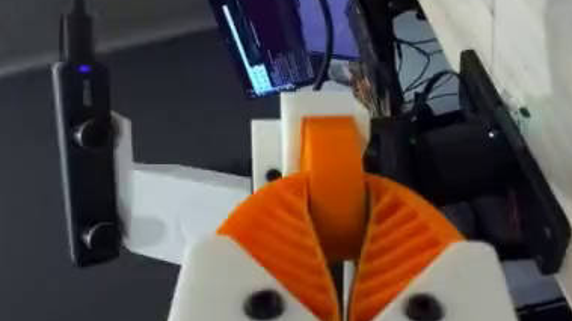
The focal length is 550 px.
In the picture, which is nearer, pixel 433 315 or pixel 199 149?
pixel 433 315

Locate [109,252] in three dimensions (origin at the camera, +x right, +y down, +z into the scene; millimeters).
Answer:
(-111, 58, 359)

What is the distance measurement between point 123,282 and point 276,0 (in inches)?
56.36

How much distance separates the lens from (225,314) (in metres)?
0.140

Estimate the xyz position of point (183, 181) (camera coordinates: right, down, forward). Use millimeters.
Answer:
(-62, 13, 342)

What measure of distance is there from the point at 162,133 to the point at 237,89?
20.93 inches

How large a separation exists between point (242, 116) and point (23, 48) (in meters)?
1.654

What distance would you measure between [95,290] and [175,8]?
207.9 centimetres

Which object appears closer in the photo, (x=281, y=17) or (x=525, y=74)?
(x=525, y=74)

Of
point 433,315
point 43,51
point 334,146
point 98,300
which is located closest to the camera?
point 433,315

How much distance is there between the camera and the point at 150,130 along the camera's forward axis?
11.029ft

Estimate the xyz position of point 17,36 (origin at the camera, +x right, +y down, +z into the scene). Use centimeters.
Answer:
(-175.1, -81.3, 376.5)

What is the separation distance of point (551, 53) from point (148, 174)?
260 mm

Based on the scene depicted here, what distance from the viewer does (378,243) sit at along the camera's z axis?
0.543 feet

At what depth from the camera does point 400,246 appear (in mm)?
163

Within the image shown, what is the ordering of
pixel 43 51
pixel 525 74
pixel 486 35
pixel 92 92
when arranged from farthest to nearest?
pixel 43 51, pixel 486 35, pixel 525 74, pixel 92 92

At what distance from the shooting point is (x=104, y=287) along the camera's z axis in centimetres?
257.2

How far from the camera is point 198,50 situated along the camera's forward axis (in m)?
3.803

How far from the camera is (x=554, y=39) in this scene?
0.322 m

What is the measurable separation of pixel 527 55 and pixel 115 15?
12.397 feet

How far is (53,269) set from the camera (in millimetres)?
2707

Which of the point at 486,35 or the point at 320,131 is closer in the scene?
the point at 320,131

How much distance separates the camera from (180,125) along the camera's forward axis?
334.4 centimetres
